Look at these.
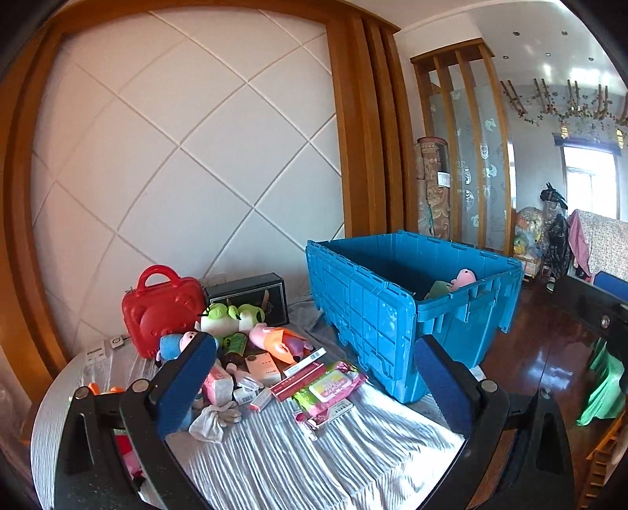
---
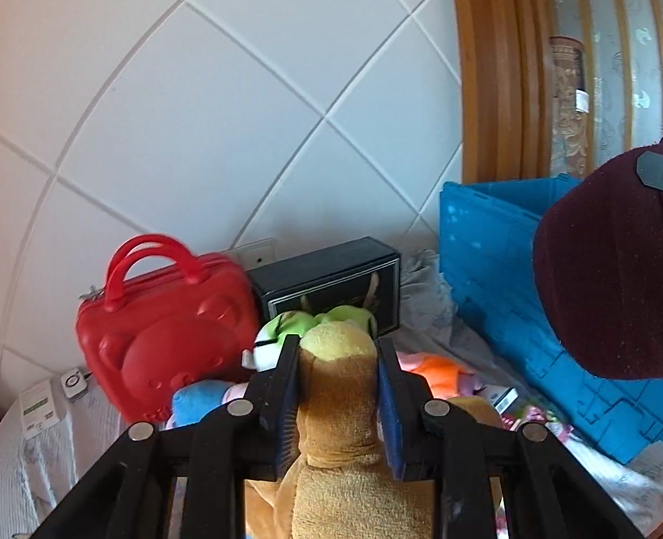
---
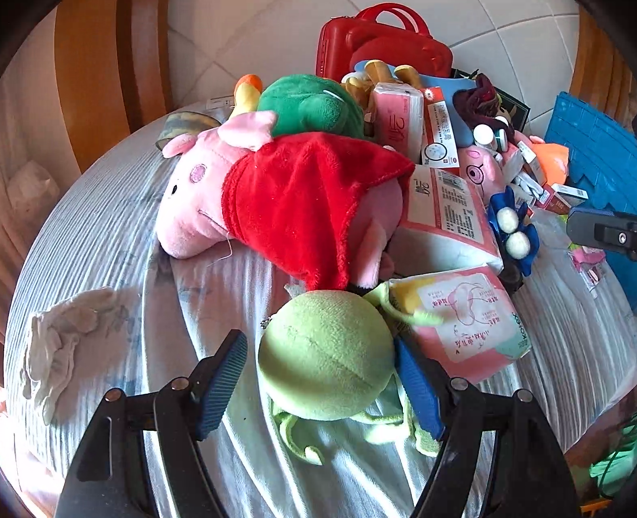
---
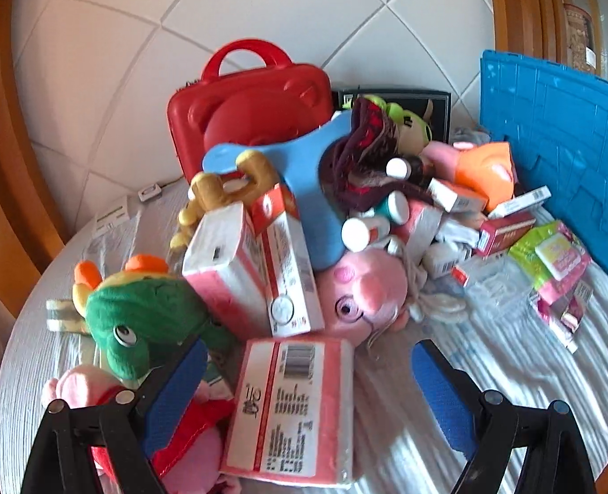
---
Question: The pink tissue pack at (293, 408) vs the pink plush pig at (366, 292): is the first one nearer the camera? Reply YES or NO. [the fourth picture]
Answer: YES.

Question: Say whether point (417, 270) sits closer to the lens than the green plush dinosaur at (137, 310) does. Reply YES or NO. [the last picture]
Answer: NO.

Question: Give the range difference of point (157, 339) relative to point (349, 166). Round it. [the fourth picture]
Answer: I'd say -4 inches.

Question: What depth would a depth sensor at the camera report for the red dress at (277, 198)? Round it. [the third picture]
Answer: It's roughly 5 inches from the lens.

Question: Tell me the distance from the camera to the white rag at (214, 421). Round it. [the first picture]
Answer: About 16 inches.

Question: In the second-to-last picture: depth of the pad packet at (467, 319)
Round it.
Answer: It's 4 inches away.

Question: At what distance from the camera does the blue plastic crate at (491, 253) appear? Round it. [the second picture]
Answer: Somewhere near 19 inches.

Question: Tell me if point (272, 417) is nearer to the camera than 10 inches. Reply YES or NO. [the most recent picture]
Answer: YES.

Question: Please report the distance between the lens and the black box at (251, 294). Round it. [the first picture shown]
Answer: That's 31 inches.

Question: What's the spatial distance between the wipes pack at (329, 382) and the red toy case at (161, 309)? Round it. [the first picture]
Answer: I get 21 inches.

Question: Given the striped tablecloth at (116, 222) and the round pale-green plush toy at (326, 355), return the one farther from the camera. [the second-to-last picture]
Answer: The striped tablecloth is more distant.

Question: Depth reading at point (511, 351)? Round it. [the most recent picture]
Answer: Maybe 8 inches.

